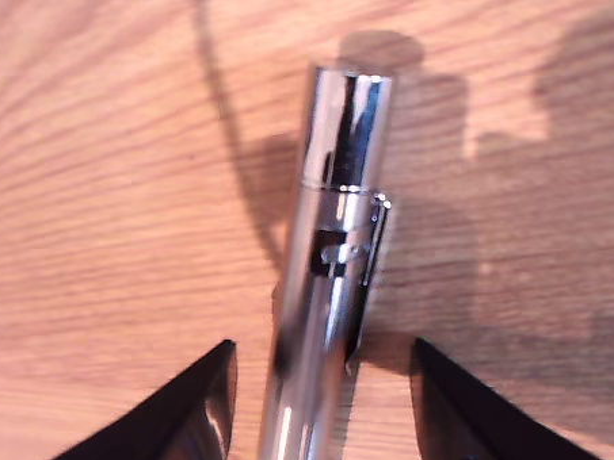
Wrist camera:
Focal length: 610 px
depth of the pointer at (325, 295)
I need it in centimeters. A rough figure will do.
12 centimetres.
How much distance separates the camera from the point at (132, 233), in centimeters? A rough figure will do.
16 centimetres.
How far is the point at (137, 409) from where the picture was taken, in centimeters? A rough figure will do.
10 centimetres.
Camera-wise, the point at (56, 295) or the point at (243, 278), which is closer?
The point at (243, 278).
